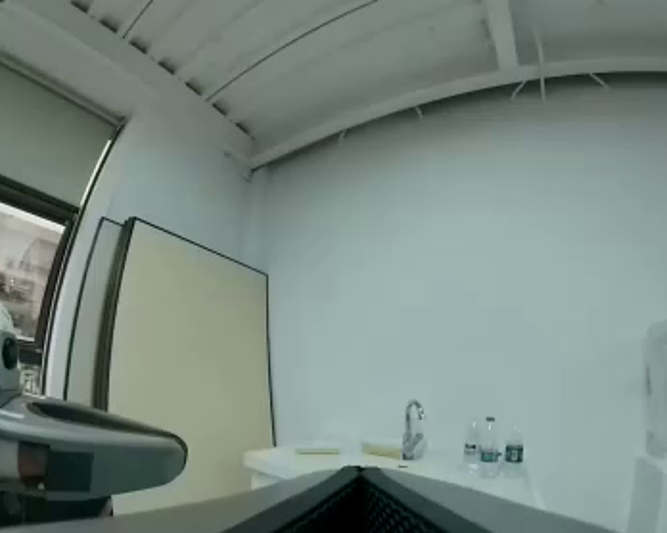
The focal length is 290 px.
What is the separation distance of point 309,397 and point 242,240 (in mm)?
1200

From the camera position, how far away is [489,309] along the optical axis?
42.62 inches

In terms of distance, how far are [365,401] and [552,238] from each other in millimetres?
1111

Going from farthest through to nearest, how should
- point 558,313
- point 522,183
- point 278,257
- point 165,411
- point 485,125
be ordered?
1. point 278,257
2. point 485,125
3. point 522,183
4. point 165,411
5. point 558,313

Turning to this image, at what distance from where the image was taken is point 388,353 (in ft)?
4.134

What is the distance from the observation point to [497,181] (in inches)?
50.12

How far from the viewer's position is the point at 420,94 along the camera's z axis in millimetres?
1535

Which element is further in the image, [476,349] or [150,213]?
[150,213]

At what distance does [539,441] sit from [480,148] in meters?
1.403

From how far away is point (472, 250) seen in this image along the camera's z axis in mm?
1220

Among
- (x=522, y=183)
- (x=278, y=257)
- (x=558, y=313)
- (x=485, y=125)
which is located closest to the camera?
(x=558, y=313)

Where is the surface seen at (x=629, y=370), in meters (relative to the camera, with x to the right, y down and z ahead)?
(1.070, 0.323, 0.688)

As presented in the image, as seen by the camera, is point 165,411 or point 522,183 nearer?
point 165,411

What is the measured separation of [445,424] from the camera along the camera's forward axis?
100.0cm

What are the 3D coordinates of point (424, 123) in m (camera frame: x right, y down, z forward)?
(0.517, -0.869, 1.655)

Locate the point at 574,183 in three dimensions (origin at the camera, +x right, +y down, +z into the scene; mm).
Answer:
(1051, -429, 1062)

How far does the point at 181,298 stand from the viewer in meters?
1.338

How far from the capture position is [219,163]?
6.750 ft

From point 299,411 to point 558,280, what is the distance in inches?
54.39

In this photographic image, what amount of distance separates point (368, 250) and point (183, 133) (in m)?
1.455

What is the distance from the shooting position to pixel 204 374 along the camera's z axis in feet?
4.180

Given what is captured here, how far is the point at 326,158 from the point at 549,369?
1.799 metres

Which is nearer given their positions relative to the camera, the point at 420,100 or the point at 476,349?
the point at 476,349
